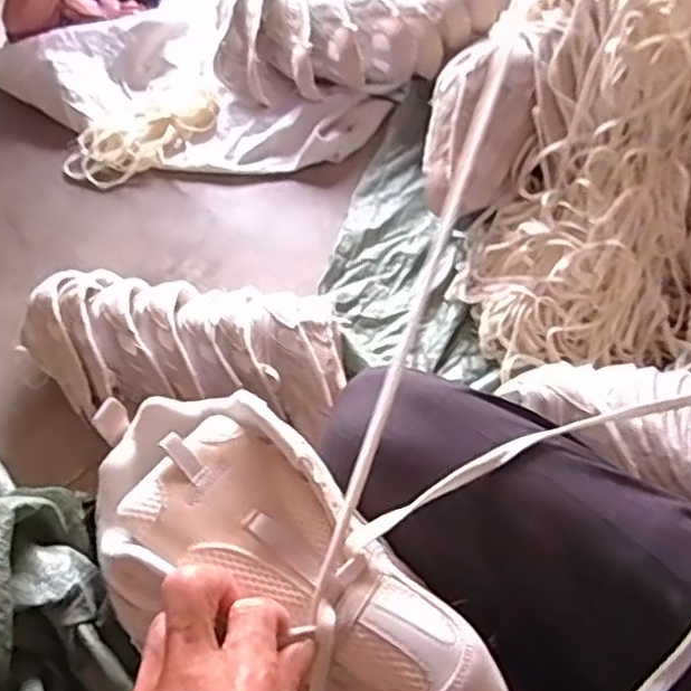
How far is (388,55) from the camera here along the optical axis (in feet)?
4.109

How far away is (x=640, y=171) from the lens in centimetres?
97.3

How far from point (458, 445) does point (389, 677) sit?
13.3 centimetres

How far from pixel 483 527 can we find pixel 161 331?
58.5 centimetres

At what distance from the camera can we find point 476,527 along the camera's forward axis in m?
0.408

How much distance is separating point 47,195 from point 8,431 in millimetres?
432

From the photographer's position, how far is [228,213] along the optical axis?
3.952 ft

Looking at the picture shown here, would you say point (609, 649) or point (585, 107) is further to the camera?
point (585, 107)

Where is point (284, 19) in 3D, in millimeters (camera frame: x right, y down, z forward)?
(-106, -545, 1290)

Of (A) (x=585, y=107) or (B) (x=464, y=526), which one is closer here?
(B) (x=464, y=526)

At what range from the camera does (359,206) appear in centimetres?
118.3

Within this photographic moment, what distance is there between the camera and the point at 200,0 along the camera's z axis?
54.30 inches

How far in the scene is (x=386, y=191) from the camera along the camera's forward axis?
1.198 metres

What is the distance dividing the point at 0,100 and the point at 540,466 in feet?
4.227

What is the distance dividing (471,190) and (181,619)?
2.876 feet

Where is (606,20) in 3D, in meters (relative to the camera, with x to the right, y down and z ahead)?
(0.326, -0.407, 0.987)

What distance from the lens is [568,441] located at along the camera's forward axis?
45.3cm

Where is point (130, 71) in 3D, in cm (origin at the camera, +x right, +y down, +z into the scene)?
(-38.3, -48.3, 134.1)

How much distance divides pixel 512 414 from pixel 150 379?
0.569 metres

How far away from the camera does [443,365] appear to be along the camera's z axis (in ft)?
3.330
